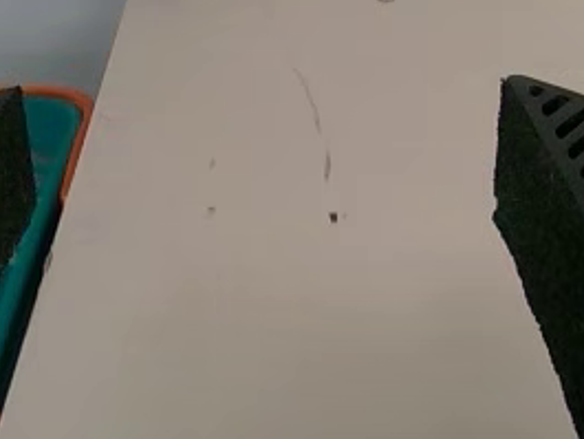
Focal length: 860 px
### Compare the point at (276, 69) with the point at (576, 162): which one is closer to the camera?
point at (576, 162)

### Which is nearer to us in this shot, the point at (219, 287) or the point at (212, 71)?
point at (219, 287)

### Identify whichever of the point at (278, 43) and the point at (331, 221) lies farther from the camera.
point at (278, 43)

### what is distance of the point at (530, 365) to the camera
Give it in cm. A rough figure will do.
36

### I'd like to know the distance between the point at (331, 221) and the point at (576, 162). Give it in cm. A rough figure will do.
30

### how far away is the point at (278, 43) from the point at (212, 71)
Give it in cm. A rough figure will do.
5

